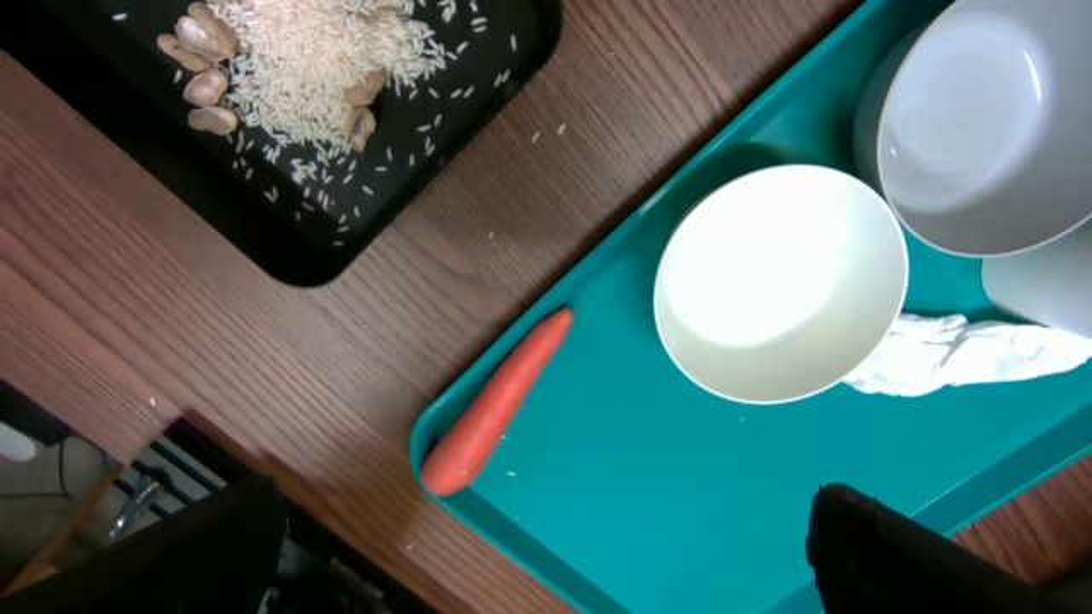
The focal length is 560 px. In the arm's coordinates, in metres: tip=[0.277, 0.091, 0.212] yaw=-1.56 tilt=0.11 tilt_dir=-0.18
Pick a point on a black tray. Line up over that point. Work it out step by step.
Black tray: pixel (92, 57)
Going straight down, the gripper lands at: (538, 231)
Error right in the image ≈ -0.216 m
Error up in the image ≈ 0.085 m
Image right, in the arm's axes = (cos(yaw), sin(yaw)) = (cos(-1.56), sin(-1.56)) = (0.011, -1.000)
Image up, in the arm's axes = (-sin(yaw), cos(yaw)) = (1.000, 0.011)
Move = error right * image right + error up * image up = -0.216 * (0.011, -1.000) + 0.085 * (1.000, 0.011) = (0.083, 0.217) m
New position = tip + move = (0.277, 0.091) + (0.083, 0.217) = (0.360, 0.308) m
Length of the move = sqrt(0.083^2 + 0.217^2) = 0.232 m
Lined up before the move (within 0.02 m)? 0.232 >= 0.02, so no
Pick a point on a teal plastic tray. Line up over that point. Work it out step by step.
Teal plastic tray: pixel (650, 509)
Going straight down, the gripper lands at: (538, 231)
Error right in the image ≈ 0.075 m
Error up in the image ≈ -0.186 m
Image right, in the arm's axes = (cos(yaw), sin(yaw)) = (cos(-1.56), sin(-1.56)) = (0.011, -1.000)
Image up, in the arm's axes = (-sin(yaw), cos(yaw)) = (1.000, 0.011)
Move = error right * image right + error up * image up = 0.075 * (0.011, -1.000) + (-0.186) * (1.000, 0.011) = (-0.185, -0.077) m
New position = tip + move = (0.277, 0.091) + (-0.185, -0.077) = (0.092, 0.014) m
Length of the move = sqrt((-0.185)^2 + (-0.077)^2) = 0.200 m
Lined up before the move (within 0.02 m)? 0.200 >= 0.02, so no
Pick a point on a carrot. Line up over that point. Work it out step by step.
Carrot: pixel (461, 454)
Going straight down, the gripper lands at: (538, 231)
Error right in the image ≈ -0.044 m
Error up in the image ≈ -0.124 m
Image right, in the arm's axes = (cos(yaw), sin(yaw)) = (cos(-1.56), sin(-1.56)) = (0.011, -1.000)
Image up, in the arm's axes = (-sin(yaw), cos(yaw)) = (1.000, 0.011)
Move = error right * image right + error up * image up = -0.044 * (0.011, -1.000) + (-0.124) * (1.000, 0.011) = (-0.124, 0.043) m
New position = tip + move = (0.277, 0.091) + (-0.124, 0.043) = (0.153, 0.134) m
Length of the move = sqrt((-0.124)^2 + 0.043^2) = 0.131 m
Lined up before the move (within 0.02 m)? 0.131 >= 0.02, so no
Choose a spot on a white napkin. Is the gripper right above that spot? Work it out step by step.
White napkin: pixel (939, 352)
Going straight down, the gripper lands at: (538, 231)
Error right in the image ≈ 0.224 m
Error up in the image ≈ -0.062 m
Image right, in the arm's axes = (cos(yaw), sin(yaw)) = (cos(-1.56), sin(-1.56)) = (0.011, -1.000)
Image up, in the arm's axes = (-sin(yaw), cos(yaw)) = (1.000, 0.011)
Move = error right * image right + error up * image up = 0.224 * (0.011, -1.000) + (-0.062) * (1.000, 0.011) = (-0.060, -0.225) m
New position = tip + move = (0.277, 0.091) + (-0.060, -0.225) = (0.217, -0.134) m
Length of the move = sqrt((-0.060)^2 + (-0.225)^2) = 0.233 m
Lined up (within 0.02 m)? 0.233 >= 0.02, so no
